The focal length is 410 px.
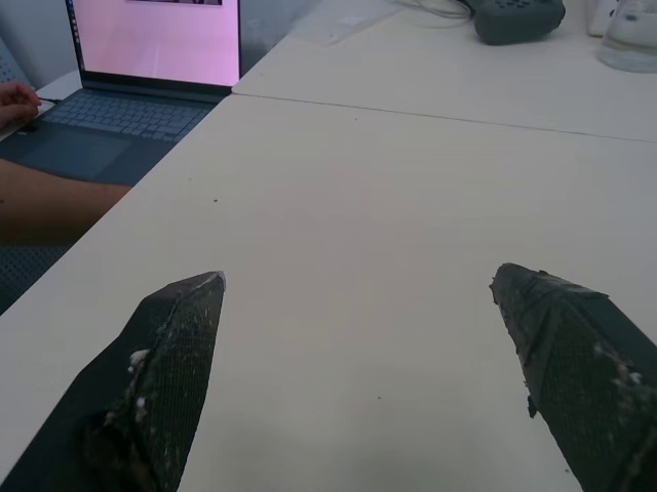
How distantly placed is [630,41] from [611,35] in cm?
2.3

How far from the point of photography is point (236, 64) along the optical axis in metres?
0.70

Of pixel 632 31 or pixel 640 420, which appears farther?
pixel 632 31

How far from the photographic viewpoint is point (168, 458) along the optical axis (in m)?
0.07

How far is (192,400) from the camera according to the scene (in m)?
0.08

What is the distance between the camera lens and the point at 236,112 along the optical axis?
1.257 ft

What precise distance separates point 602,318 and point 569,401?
1.7 centimetres

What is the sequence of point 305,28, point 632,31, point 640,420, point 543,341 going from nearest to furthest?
point 640,420
point 543,341
point 632,31
point 305,28

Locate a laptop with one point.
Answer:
[143, 60]

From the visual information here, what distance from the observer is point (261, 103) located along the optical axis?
0.40 metres

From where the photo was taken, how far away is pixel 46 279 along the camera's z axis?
22.4 cm

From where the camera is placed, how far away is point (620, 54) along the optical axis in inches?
16.94

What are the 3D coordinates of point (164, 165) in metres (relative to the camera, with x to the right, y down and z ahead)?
(-0.129, -0.066, 0.316)

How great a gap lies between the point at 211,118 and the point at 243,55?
0.38 metres

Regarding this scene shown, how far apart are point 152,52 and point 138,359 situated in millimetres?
818

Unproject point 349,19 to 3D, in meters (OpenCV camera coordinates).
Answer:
(0.028, -0.331, 0.576)

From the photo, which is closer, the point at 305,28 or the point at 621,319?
the point at 621,319

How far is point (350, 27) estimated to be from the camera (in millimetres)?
558
